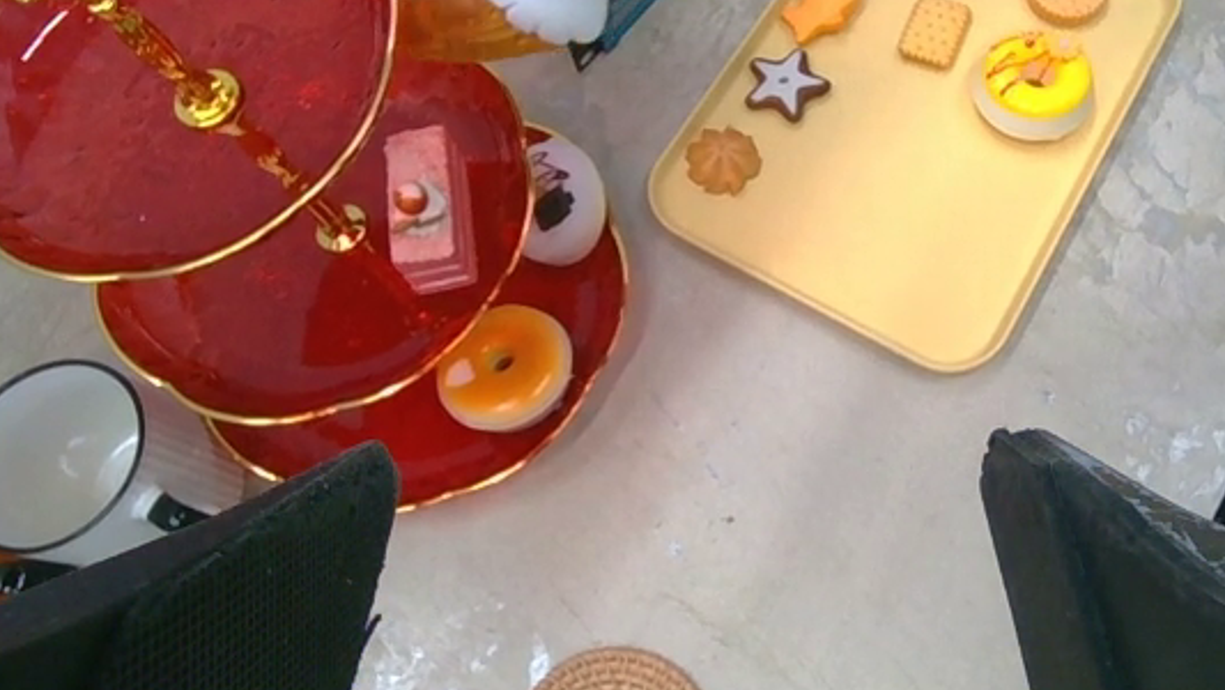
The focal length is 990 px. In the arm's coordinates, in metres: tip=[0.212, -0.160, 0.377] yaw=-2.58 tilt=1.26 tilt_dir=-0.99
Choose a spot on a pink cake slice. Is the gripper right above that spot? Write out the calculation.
Pink cake slice: pixel (426, 175)
Going straight down, the gripper lands at: (792, 654)
Offset right in the image: about -0.148 m
Offset up in the image: about 0.181 m
Image right, in the arm's axes = (cos(yaw), sin(yaw)) = (cos(-2.58), sin(-2.58)) = (-0.846, -0.533)
Image up, in the arm's axes = (-sin(yaw), cos(yaw)) = (0.533, -0.846)
Move = offset right * image right + offset up * image up = -0.148 * (-0.846, -0.533) + 0.181 * (0.533, -0.846) = (0.222, -0.074) m
Target = tip + move = (0.212, -0.160) + (0.222, -0.074) = (0.434, -0.234) m
Length of the move = sqrt(0.222^2 + (-0.074)^2) = 0.234 m
Lined up (within 0.02 m)? 0.234 >= 0.02, so no
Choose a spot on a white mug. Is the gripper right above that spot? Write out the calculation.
White mug: pixel (44, 449)
Going straight down, the gripper lands at: (792, 654)
Offset right in the image: about -0.344 m
Offset up in the image: about 0.083 m
Image right, in the arm's axes = (cos(yaw), sin(yaw)) = (cos(-2.58), sin(-2.58)) = (-0.846, -0.533)
Image up, in the arm's axes = (-sin(yaw), cos(yaw)) = (0.533, -0.846)
Move = offset right * image right + offset up * image up = -0.344 * (-0.846, -0.533) + 0.083 * (0.533, -0.846) = (0.335, 0.113) m
Target = tip + move = (0.212, -0.160) + (0.335, 0.113) = (0.547, -0.047) m
Length of the move = sqrt(0.335^2 + 0.113^2) = 0.354 m
Lined up (within 0.02 m)? 0.354 >= 0.02, so no
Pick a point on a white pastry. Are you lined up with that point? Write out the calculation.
White pastry: pixel (561, 198)
Going straight down, the gripper lands at: (792, 654)
Offset right in the image: about -0.115 m
Offset up in the image: about 0.218 m
Image right, in the arm's axes = (cos(yaw), sin(yaw)) = (cos(-2.58), sin(-2.58)) = (-0.846, -0.533)
Image up, in the arm's axes = (-sin(yaw), cos(yaw)) = (0.533, -0.846)
Move = offset right * image right + offset up * image up = -0.115 * (-0.846, -0.533) + 0.218 * (0.533, -0.846) = (0.213, -0.123) m
Target = tip + move = (0.212, -0.160) + (0.213, -0.123) = (0.425, -0.283) m
Length of the move = sqrt(0.213^2 + (-0.123)^2) = 0.246 m
Lined up (within 0.02 m)? 0.246 >= 0.02, so no
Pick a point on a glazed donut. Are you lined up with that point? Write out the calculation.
Glazed donut: pixel (504, 364)
Going straight down, the gripper lands at: (792, 654)
Offset right in the image: about -0.145 m
Offset up in the image: about 0.137 m
Image right, in the arm's axes = (cos(yaw), sin(yaw)) = (cos(-2.58), sin(-2.58)) = (-0.846, -0.533)
Image up, in the arm's axes = (-sin(yaw), cos(yaw)) = (0.533, -0.846)
Move = offset right * image right + offset up * image up = -0.145 * (-0.846, -0.533) + 0.137 * (0.533, -0.846) = (0.196, -0.039) m
Target = tip + move = (0.212, -0.160) + (0.196, -0.039) = (0.408, -0.199) m
Length of the move = sqrt(0.196^2 + (-0.039)^2) = 0.200 m
Lined up (within 0.02 m)? 0.200 >= 0.02, so no
